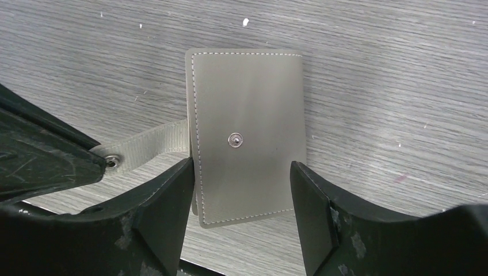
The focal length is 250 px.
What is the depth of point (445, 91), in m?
0.157
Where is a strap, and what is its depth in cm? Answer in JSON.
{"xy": [152, 146], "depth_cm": 14.0}
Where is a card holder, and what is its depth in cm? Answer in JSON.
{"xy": [248, 114], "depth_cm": 14.7}
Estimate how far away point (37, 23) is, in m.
0.202
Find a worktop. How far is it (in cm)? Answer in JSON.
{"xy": [403, 69], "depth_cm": 16.0}
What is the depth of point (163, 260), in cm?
9.6
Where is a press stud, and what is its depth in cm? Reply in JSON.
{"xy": [235, 138], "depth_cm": 14.6}
